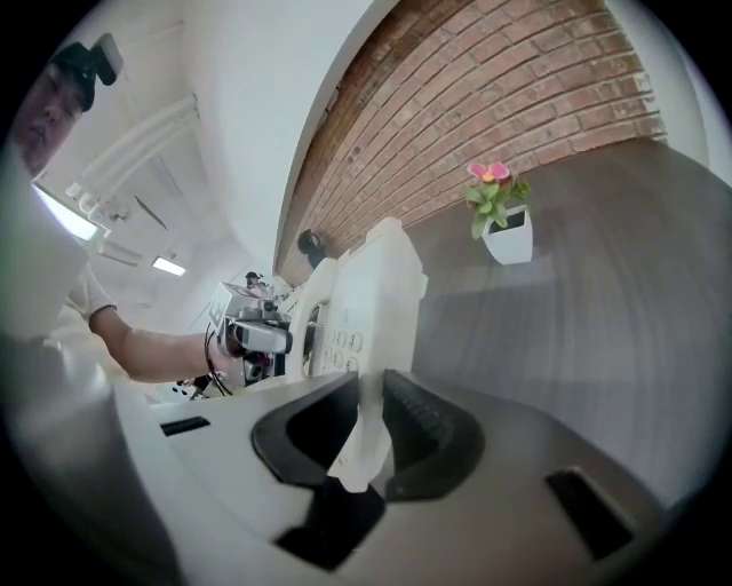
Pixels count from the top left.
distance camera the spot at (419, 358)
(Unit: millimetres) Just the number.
244

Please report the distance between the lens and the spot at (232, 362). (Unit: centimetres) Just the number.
21.2

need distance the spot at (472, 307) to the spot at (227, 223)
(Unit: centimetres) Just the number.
462.3

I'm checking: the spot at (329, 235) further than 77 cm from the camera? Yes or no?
Yes

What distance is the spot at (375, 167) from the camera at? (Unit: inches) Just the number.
28.0

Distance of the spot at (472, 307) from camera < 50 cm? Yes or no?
Yes

